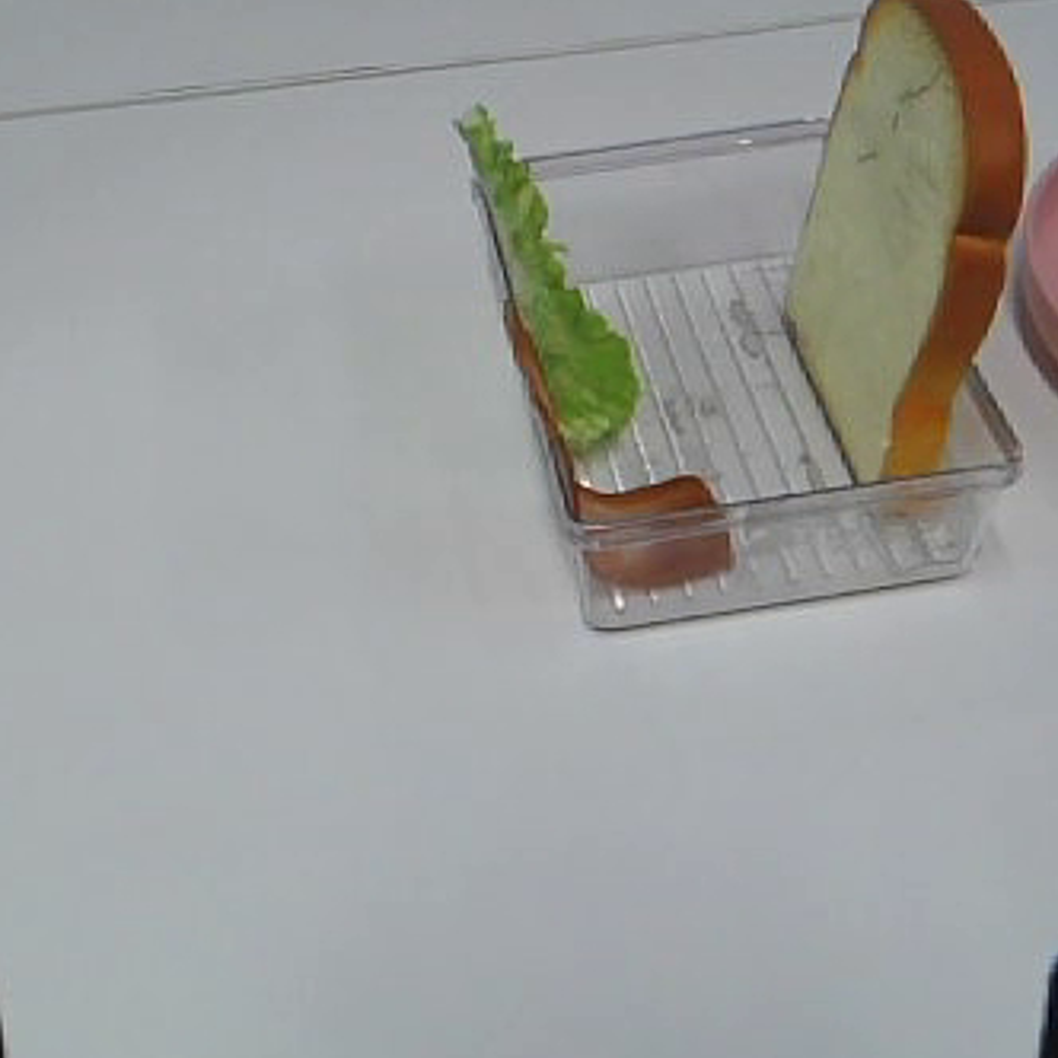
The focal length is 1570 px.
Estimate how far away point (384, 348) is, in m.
0.57
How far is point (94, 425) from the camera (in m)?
0.55
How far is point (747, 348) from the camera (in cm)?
56.4
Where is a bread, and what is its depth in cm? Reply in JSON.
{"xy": [893, 294], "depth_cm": 47.3}
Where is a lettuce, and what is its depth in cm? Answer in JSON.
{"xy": [591, 364], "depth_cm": 53.3}
